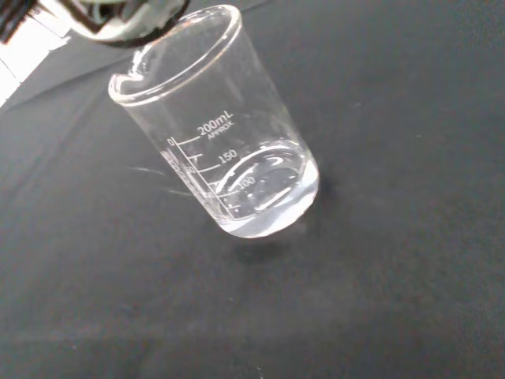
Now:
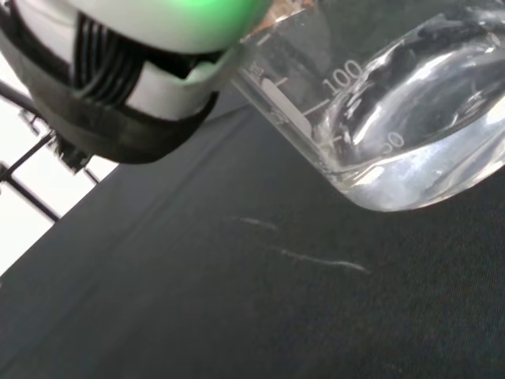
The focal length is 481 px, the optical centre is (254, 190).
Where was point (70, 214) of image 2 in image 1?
out of view
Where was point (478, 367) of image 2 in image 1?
[293, 246]
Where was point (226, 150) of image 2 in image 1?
[108, 106]
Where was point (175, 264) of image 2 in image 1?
[78, 209]
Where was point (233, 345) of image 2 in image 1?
[140, 260]
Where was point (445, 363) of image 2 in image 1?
[276, 247]
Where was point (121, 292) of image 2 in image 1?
[30, 236]
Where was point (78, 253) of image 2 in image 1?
out of view
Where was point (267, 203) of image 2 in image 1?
[153, 154]
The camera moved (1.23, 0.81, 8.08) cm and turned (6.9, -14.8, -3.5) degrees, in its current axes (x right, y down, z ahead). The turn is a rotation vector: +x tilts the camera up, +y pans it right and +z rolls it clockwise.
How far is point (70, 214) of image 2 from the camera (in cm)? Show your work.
Same point in image 1: out of view, so can't triangulate
Depth by eye: about 58.3 cm
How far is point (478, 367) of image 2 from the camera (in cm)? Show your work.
Same point in image 1: (293, 246)
Lens distortion: small
With the camera's turn undone = (293, 246) rotated by (-6.9, 14.8, 3.5) degrees = (420, 318)
Parallax in x = 420 - 478 = -58 px
Pixels from centre = 420 - 254 = 166 px
Depth = (focal length * move right - pixels from centre * move ahead) / parallax = (481 * 1.23 - 166 * 8.08) / (-58) = (591.63 - 1341.28) / (-58) = -749.65 / (-58) = 12.9 cm
